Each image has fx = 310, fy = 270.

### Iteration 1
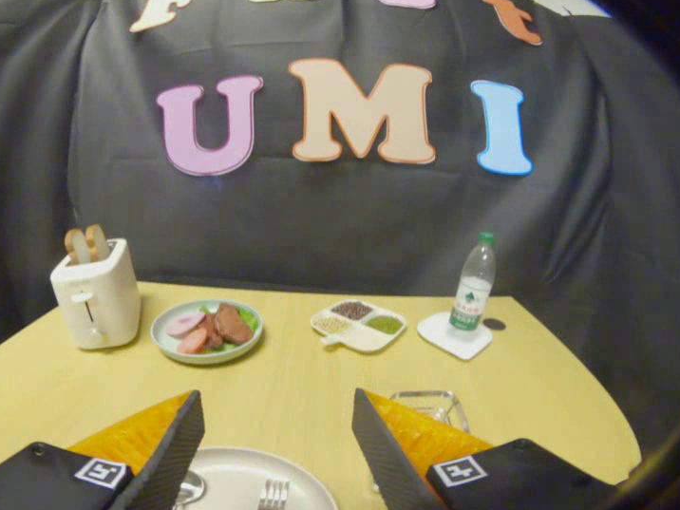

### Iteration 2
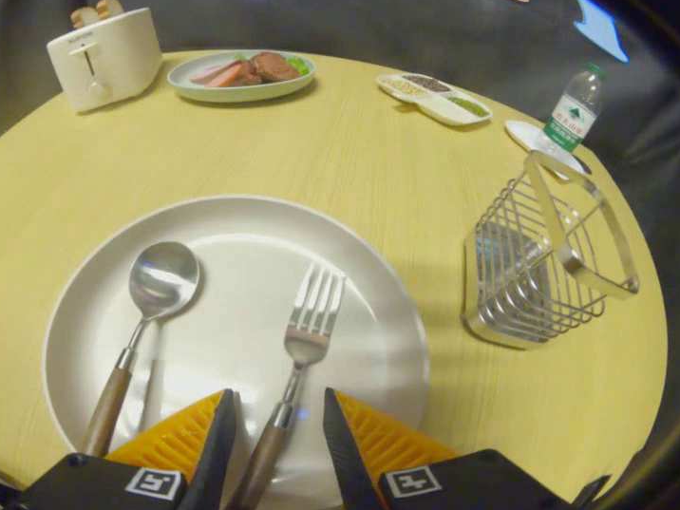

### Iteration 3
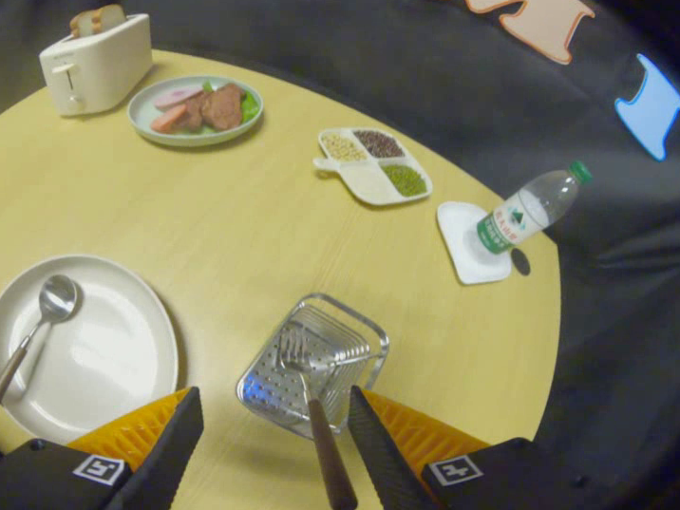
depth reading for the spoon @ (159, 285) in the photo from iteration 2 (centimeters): 16.4
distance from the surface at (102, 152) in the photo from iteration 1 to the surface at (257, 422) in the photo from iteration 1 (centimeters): 85.3
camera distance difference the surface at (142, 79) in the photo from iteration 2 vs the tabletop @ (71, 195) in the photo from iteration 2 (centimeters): 9.3
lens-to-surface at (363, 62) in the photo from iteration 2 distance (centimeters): 52.4
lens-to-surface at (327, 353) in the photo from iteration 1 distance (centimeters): 48.4
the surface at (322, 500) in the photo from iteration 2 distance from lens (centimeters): 10.6
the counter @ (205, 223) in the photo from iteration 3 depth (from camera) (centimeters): 31.3
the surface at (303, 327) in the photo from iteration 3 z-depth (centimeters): 26.5
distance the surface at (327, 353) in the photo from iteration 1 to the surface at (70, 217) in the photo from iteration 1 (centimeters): 89.0
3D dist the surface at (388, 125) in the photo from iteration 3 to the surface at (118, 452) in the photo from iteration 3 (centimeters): 65.5
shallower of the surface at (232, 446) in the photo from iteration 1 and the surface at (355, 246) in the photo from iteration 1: surface at (232, 446) in the photo from iteration 1
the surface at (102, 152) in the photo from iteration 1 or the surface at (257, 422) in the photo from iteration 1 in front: surface at (257, 422) in the photo from iteration 1
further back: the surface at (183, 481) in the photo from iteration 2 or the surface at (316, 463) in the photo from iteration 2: surface at (316, 463) in the photo from iteration 2
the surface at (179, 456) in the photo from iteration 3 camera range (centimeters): 8.4
